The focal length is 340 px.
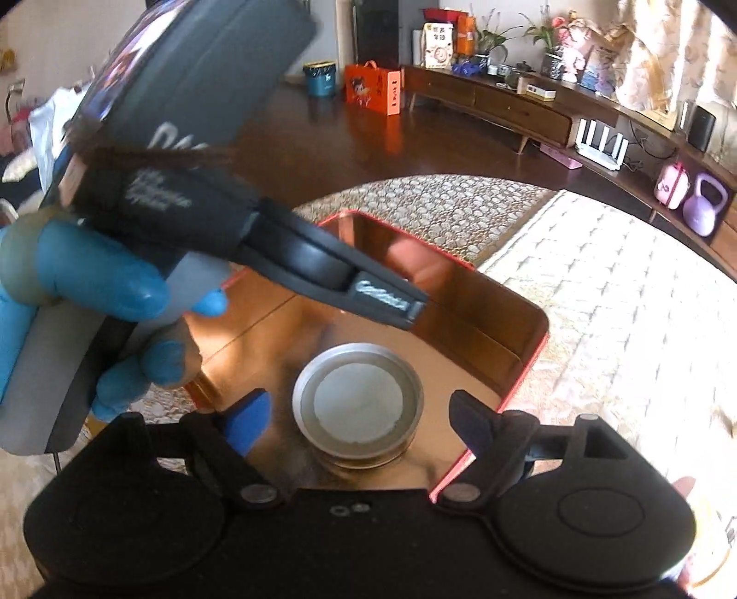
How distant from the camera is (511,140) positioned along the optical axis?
5.457ft

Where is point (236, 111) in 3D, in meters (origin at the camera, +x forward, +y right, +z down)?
(0.075, -0.033, -0.054)

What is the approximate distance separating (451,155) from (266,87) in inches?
68.23

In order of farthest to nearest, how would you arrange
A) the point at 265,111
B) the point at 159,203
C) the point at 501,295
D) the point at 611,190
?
1. the point at 265,111
2. the point at 611,190
3. the point at 501,295
4. the point at 159,203

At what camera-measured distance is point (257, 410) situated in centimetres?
11.3

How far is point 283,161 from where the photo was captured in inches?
62.51

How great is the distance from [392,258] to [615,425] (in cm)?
22.7

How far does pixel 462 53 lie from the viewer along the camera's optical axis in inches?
63.84

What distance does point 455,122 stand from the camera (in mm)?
1855

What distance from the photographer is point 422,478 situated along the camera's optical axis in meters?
0.187

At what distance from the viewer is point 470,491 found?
57 mm

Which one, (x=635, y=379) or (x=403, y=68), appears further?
(x=403, y=68)

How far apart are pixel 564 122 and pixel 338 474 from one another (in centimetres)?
174.7

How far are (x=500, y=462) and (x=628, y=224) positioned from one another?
478 millimetres

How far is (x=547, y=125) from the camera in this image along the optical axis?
4.306 feet

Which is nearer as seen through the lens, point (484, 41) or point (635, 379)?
point (635, 379)

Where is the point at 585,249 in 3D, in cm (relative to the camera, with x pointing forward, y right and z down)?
(32.7, 25.5, -7.4)

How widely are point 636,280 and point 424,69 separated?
78.44 inches

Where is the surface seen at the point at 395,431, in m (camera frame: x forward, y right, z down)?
(0.186, 0.019, 0.066)

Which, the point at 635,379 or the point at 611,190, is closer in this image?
the point at 635,379

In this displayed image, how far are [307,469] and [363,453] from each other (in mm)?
44

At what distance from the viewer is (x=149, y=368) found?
0.398ft

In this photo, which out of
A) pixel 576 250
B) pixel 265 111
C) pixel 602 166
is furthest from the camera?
pixel 265 111
